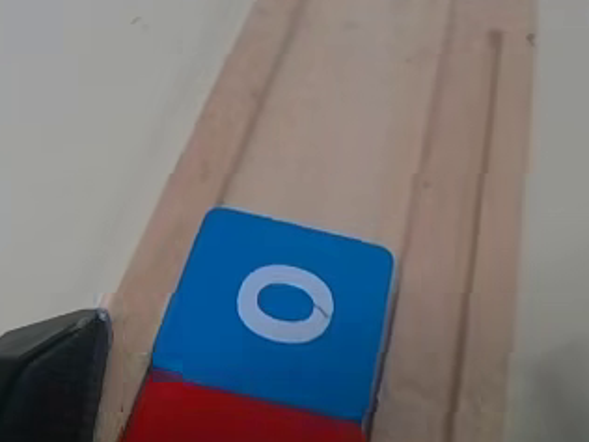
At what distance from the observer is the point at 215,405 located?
0.308ft

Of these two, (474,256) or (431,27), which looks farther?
(431,27)

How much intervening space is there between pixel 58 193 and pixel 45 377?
5.2 centimetres

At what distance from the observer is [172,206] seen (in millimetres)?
125

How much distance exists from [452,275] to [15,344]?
6.9 centimetres

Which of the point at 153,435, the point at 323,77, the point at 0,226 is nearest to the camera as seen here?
the point at 153,435

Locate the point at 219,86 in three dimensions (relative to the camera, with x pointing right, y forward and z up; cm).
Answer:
(-1.5, 14.5, 2.6)

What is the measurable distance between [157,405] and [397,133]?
0.07 metres

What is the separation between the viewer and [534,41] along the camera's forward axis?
0.16m

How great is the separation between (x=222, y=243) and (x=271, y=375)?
0.02 m

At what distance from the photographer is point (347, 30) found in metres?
0.16

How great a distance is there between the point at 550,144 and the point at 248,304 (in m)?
0.07

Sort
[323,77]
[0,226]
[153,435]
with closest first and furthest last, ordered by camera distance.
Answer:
[153,435], [0,226], [323,77]

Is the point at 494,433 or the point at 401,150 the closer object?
the point at 494,433

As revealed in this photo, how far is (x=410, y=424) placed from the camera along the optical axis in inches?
4.04

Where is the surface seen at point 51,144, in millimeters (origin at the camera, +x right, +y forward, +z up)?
(-43, 132, 13)

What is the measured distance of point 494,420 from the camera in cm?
10.4

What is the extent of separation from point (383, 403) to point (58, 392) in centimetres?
4.6

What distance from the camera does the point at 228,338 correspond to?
99mm

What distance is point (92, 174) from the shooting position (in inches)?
5.05

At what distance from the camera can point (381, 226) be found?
4.96 inches

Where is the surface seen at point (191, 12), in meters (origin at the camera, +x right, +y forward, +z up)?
(-0.022, 0.158, 0.044)

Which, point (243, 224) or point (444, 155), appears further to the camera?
point (444, 155)
